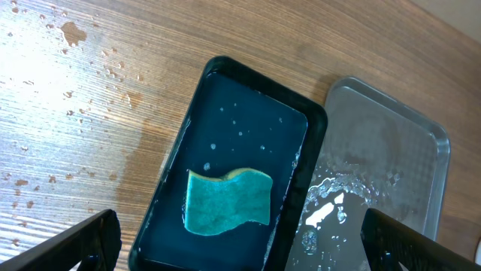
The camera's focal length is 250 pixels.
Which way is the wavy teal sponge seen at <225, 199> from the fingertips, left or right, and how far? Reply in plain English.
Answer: Roughly 0.8 inches left for the wavy teal sponge seen at <225, 199>.
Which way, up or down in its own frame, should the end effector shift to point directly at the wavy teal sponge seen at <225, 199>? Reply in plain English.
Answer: In the gripper's own frame, pointing straight at the wavy teal sponge seen at <225, 199> requires the gripper to move down.
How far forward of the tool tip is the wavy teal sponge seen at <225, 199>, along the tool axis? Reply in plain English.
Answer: 6.3 inches or so.
